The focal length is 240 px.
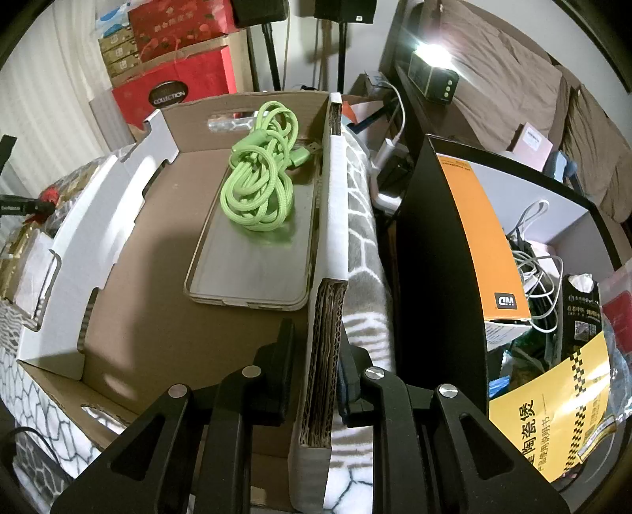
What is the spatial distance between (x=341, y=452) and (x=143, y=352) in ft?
0.421

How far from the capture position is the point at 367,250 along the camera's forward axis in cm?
16.2

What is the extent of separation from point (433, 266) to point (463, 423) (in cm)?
10.3

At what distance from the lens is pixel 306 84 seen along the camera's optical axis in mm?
815

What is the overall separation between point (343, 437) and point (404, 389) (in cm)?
6.0

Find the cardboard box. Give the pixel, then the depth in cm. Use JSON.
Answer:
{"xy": [327, 221], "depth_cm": 9.3}

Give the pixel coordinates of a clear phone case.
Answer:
(252, 260)

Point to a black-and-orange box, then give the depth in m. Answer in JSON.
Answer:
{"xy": [477, 237], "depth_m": 0.111}

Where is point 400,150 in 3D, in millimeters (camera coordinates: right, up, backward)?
(174, 218, -410)

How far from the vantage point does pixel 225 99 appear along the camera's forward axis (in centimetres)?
17.2

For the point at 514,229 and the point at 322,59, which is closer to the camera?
the point at 514,229

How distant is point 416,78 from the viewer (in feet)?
1.192

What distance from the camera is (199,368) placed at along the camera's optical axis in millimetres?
116

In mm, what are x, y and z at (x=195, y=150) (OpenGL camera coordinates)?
(-121, 120, -217)

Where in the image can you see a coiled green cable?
[258,186]

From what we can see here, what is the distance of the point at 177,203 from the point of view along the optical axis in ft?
0.590

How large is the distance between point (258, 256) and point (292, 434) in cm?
10.6

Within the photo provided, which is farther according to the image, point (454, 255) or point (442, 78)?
point (442, 78)

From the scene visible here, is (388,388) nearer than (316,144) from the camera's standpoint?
Yes

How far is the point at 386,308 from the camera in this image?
14.5 centimetres

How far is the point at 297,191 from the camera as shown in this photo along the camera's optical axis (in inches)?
7.07
